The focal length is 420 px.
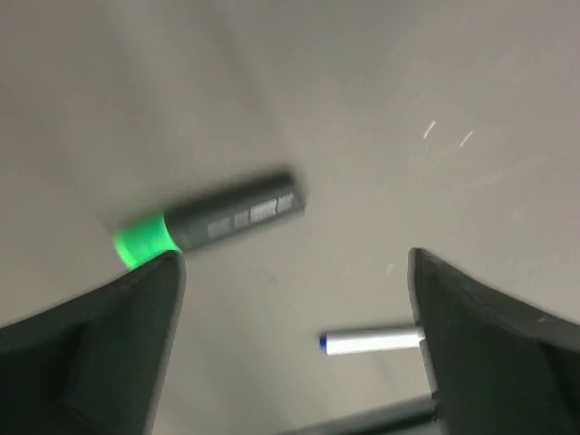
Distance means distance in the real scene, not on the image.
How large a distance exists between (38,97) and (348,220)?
171 millimetres

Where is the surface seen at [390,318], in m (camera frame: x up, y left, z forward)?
(-0.069, -0.068, 0.291)

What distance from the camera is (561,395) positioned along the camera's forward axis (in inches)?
2.50

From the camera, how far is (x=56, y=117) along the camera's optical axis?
0.667ft

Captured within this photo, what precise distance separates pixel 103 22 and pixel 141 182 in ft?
0.263

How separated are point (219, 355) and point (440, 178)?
196 millimetres

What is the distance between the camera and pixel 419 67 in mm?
195

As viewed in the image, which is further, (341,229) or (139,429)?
(341,229)

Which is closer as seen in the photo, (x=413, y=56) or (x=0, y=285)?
(x=413, y=56)

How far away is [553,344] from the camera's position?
0.067 m

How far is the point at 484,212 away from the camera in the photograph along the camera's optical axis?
24.4 cm

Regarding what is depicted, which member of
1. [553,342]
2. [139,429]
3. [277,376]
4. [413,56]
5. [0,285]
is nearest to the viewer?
[553,342]

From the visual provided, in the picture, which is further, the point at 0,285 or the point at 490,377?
the point at 0,285

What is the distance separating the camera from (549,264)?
26.8 cm

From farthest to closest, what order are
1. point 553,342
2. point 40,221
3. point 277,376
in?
point 277,376, point 40,221, point 553,342

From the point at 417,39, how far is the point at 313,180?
8.6 centimetres

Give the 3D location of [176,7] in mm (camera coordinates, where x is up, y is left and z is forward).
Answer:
(90, 49, 178)

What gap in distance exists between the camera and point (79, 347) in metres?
0.082

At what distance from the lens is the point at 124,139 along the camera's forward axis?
21.1 cm

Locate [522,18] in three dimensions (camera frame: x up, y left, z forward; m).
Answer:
(0.089, -0.104, 0.184)

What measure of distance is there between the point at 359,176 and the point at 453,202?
2.29 inches

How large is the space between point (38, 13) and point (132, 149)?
0.071m

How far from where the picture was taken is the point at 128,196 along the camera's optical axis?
23.0 cm
